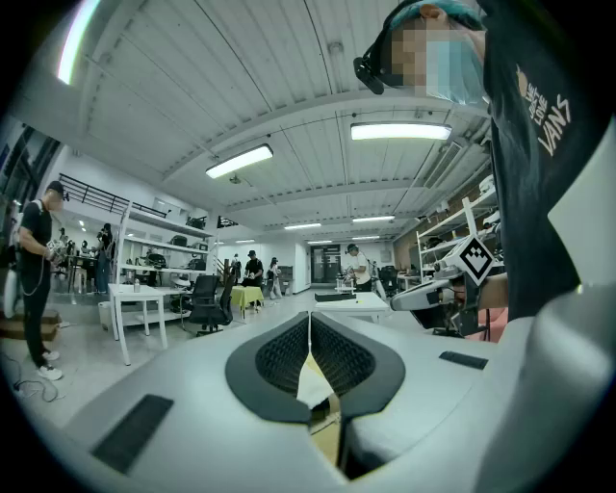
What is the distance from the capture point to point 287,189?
3.32 metres

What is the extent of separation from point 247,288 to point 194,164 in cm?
278.0

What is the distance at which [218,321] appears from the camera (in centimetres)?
158.1

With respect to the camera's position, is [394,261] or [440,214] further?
[394,261]

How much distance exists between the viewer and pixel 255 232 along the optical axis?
18.164ft

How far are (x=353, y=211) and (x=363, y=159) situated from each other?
7.749 feet

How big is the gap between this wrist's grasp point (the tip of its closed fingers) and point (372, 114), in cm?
236.6

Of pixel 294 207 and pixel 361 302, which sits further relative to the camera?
pixel 294 207

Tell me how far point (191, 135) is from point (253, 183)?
1613 mm

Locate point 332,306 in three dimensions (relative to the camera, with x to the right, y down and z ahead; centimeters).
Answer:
(20.3, 55.6, 120.4)

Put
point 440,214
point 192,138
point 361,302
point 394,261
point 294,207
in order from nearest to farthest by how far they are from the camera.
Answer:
point 361,302 → point 192,138 → point 440,214 → point 294,207 → point 394,261

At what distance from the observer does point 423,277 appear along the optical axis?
3257mm

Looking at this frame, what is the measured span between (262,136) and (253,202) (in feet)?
7.09

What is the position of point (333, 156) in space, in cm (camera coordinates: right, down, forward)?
(42.8, -153.9, 233.8)

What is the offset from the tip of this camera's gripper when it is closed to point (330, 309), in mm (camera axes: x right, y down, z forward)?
(173, 512, 1057)

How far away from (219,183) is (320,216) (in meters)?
3.26

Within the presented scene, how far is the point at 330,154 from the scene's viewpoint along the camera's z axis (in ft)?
7.52

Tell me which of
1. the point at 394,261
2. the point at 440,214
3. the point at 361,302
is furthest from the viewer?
the point at 394,261

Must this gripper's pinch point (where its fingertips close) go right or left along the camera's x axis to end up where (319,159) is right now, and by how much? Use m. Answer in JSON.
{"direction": "right", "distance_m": 0.168}

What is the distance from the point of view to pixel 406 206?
4033 millimetres

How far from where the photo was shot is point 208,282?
2.18 metres

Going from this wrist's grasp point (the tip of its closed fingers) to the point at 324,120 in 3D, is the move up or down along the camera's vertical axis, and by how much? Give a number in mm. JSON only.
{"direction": "up", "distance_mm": 1728}

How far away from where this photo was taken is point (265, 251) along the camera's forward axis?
18.016 ft

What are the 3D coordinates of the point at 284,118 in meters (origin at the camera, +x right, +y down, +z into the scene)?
(-0.294, -1.473, 1.401)

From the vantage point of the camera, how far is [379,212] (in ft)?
15.31

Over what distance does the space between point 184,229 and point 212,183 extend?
119.2 cm

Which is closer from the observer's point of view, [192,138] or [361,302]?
[361,302]
